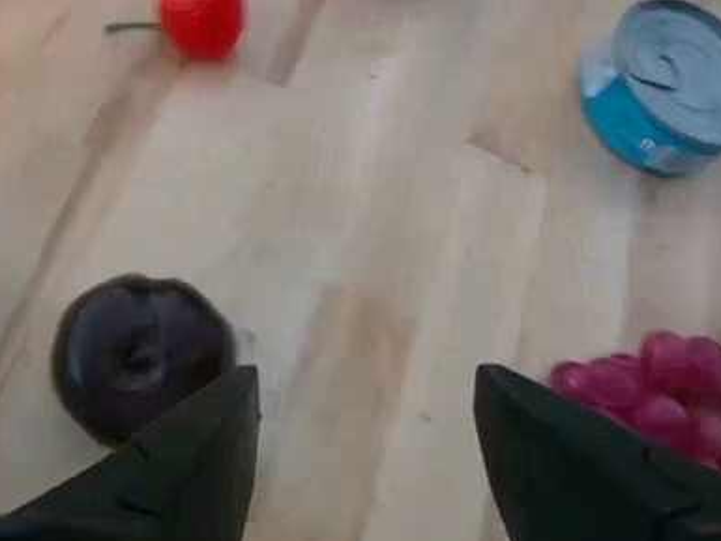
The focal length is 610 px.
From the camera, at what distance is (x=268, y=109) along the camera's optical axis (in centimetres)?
26.5

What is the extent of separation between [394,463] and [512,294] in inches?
3.58

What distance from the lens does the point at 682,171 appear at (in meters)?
0.313

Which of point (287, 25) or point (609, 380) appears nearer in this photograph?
point (609, 380)

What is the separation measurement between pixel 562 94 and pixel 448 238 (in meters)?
0.112

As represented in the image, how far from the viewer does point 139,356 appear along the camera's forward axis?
166 millimetres

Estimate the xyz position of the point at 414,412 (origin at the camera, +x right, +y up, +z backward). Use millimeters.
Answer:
(21, -55, -237)

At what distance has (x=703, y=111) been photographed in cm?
30.0

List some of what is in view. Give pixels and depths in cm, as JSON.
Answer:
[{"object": "fruit", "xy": [139, 354], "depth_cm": 16.6}]

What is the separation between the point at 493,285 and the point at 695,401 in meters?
0.086

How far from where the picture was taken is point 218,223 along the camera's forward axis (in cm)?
24.0

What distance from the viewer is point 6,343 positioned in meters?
0.201

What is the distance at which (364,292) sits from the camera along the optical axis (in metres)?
0.248

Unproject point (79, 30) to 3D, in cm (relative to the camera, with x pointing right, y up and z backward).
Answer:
(-12.0, 10.3, -25.1)

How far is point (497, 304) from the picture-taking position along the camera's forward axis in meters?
0.265

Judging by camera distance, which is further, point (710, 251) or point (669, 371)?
point (710, 251)

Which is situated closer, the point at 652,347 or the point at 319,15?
the point at 652,347

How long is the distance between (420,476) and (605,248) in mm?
142
